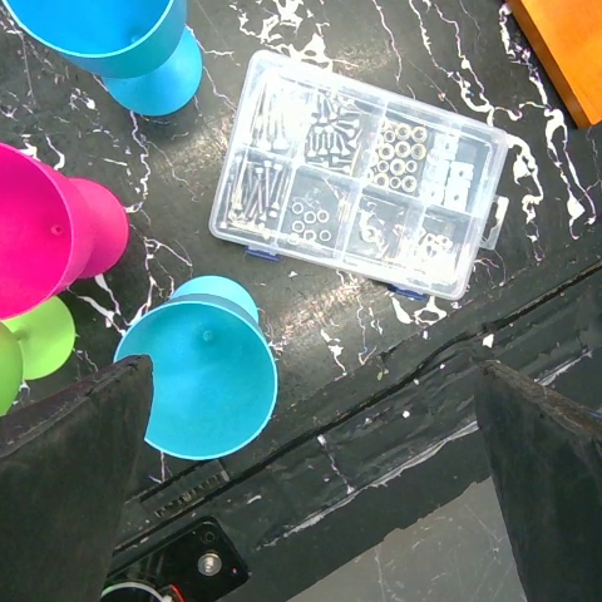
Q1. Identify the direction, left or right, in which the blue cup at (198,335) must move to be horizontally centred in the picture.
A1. right

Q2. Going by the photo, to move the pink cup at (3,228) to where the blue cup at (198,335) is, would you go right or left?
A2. right

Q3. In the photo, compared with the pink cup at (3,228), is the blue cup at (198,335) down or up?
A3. down

